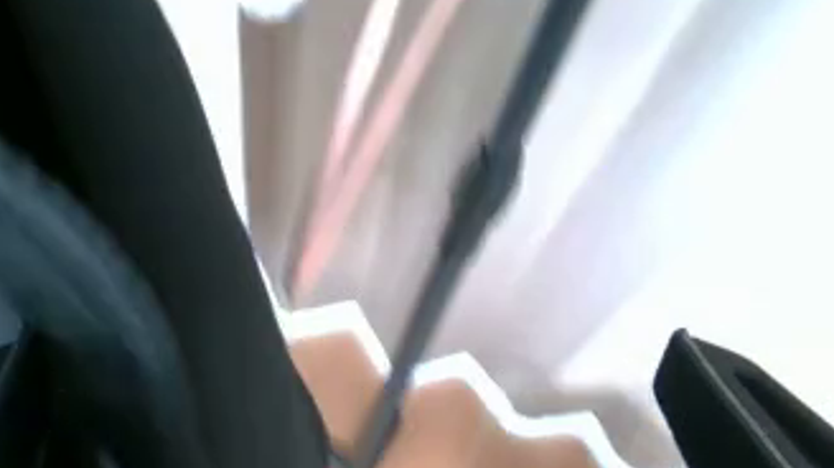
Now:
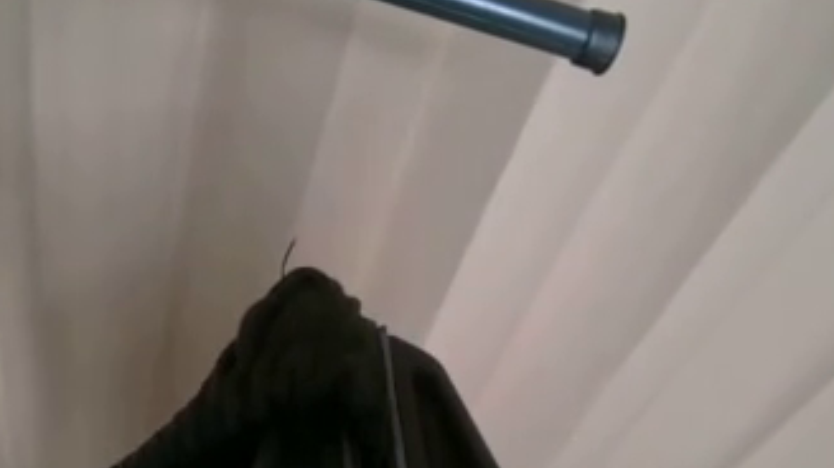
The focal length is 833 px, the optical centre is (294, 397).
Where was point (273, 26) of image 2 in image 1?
out of view
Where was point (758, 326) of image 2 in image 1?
out of view
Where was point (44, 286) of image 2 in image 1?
[507, 31]
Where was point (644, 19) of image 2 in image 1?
out of view
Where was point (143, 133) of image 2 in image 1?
out of view
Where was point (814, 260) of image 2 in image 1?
out of view
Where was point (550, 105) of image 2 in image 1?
out of view
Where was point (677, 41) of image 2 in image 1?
out of view
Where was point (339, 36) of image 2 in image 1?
out of view
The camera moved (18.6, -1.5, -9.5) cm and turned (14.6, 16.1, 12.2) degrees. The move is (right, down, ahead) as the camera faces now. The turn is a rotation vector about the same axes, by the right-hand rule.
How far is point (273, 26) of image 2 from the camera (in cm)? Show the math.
Match in image 1: out of view, so can't triangulate
Depth by eye ≈ 62.4 cm
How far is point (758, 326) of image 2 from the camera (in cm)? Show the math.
Match in image 1: out of view, so can't triangulate
Depth by eye ≈ 75.9 cm
